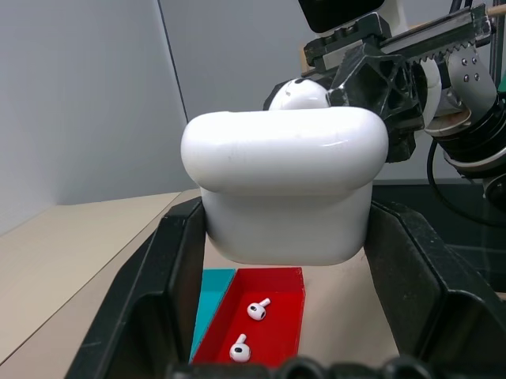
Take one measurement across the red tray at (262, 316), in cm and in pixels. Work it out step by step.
True span ~ 8.3 cm
Edges: (215, 314), (301, 318)
Span in pixels = sqrt((301 - 215)**2 + (318 - 314)**2) = 86 px
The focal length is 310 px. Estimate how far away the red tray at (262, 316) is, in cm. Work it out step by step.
Depth = focal length * true span / span in pixels = 310 * 8.3 / 86 = 29.9 cm
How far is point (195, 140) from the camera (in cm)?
7.3
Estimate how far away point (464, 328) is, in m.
0.060
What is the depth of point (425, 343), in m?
0.064
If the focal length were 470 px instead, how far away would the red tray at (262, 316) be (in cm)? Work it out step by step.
Depth = focal length * true span / span in pixels = 470 * 8.3 / 86 = 45.4 cm
